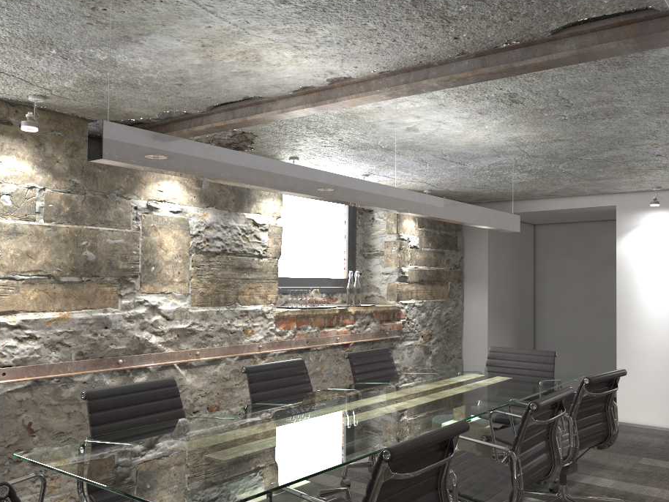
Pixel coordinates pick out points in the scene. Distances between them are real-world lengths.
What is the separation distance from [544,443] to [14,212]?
2713 millimetres

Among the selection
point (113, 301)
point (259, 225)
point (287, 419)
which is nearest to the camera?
point (287, 419)

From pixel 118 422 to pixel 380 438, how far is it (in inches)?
42.6

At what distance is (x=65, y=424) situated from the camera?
336 centimetres

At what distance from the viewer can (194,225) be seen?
4.08 meters

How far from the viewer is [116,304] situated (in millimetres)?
3636

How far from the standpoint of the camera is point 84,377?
3462 millimetres

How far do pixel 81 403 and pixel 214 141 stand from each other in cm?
176

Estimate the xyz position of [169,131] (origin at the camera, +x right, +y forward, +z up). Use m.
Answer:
(-0.91, 3.58, 0.66)

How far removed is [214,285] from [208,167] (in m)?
2.12

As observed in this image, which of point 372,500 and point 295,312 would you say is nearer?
point 372,500

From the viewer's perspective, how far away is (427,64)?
8.45 ft

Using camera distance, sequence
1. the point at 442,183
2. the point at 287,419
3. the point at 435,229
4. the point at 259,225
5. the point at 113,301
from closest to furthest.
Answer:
the point at 287,419, the point at 113,301, the point at 259,225, the point at 442,183, the point at 435,229

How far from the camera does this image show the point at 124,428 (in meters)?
2.65

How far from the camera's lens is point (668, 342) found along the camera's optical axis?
230 inches

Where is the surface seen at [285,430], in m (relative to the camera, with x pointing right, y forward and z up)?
(-0.19, 2.48, -0.69)

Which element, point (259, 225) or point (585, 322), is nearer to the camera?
point (259, 225)

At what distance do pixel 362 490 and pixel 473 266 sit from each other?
3.58 m

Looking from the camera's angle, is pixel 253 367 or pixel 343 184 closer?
pixel 343 184

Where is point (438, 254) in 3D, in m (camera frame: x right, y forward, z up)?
(1.06, 6.63, -0.03)

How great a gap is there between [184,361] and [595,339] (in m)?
5.35

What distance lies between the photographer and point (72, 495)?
3.38 m

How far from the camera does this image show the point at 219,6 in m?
2.07
